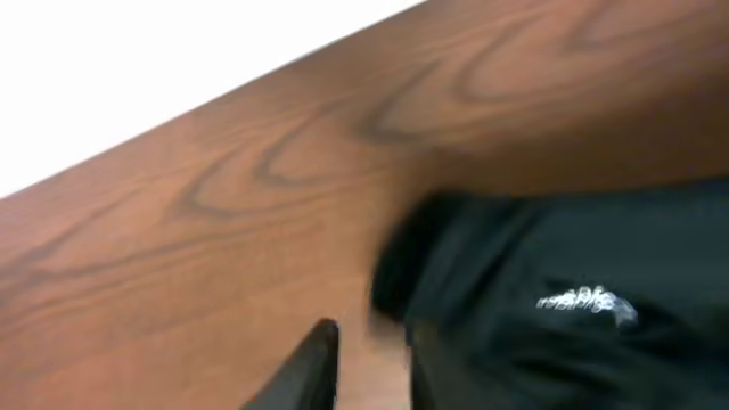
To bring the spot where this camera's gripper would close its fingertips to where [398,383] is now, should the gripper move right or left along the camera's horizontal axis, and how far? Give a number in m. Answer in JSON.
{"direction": "right", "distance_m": 0.026}

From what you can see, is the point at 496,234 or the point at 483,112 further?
the point at 483,112

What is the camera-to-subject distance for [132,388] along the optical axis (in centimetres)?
34.4

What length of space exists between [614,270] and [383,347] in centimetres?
19.2

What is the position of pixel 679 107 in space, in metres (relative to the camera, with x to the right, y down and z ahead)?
(0.256, -0.080, 0.300)

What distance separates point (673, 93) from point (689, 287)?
157 mm

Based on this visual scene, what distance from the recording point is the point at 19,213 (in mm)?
409

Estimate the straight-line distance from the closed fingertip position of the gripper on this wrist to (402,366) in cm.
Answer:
23.2

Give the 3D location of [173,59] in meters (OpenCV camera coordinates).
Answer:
(-0.171, -0.129, 0.324)

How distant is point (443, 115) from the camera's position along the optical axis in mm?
337

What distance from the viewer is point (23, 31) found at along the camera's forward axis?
25.8 centimetres

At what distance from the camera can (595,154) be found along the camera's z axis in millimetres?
306

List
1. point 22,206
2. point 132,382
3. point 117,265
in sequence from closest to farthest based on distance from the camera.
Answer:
point 132,382 < point 117,265 < point 22,206

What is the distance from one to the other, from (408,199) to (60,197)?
1.248 ft

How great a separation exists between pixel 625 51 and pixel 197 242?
1.401 feet

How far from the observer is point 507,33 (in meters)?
0.341

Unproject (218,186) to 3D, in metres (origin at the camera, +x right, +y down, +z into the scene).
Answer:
(-0.148, -0.019, 0.368)

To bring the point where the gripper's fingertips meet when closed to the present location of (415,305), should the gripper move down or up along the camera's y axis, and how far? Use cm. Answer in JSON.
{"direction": "down", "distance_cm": 5.0}

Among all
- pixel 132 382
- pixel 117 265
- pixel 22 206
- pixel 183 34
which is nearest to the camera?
pixel 183 34

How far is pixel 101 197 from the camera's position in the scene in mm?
392

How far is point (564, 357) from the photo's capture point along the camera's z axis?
11.13 inches

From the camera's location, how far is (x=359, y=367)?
1.016ft

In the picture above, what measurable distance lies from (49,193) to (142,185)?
0.395 ft

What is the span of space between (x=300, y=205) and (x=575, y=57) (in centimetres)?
28.1

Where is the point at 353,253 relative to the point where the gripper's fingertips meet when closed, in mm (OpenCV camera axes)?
(-11, 9, 234)

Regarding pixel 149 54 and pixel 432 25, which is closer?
pixel 149 54

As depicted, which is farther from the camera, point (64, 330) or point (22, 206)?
point (22, 206)
